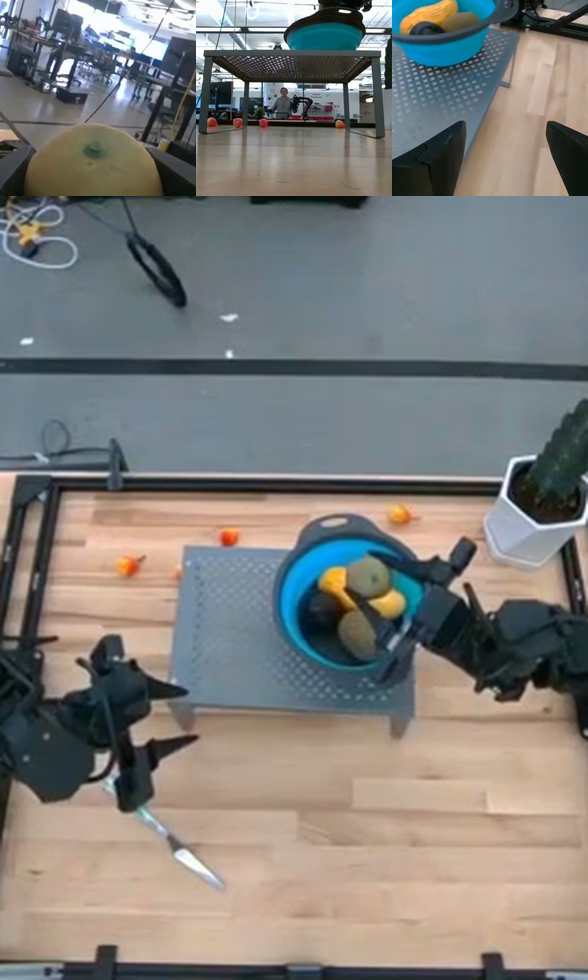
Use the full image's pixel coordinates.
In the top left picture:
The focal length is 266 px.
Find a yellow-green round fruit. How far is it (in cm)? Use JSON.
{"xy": [93, 187], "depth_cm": 7.7}
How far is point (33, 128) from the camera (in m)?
3.17
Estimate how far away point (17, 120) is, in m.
3.23
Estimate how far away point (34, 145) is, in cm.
275.3
